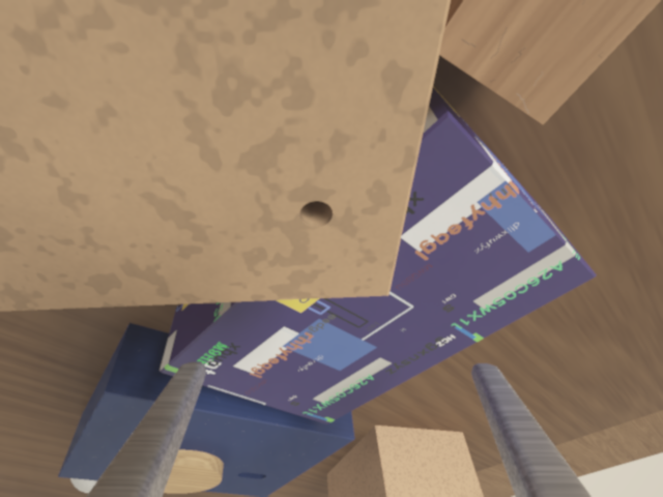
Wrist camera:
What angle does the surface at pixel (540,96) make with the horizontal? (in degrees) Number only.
0

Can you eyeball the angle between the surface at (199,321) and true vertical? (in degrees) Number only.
0

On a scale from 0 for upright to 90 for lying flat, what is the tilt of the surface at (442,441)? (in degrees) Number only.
0

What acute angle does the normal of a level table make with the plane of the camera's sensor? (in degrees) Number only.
47

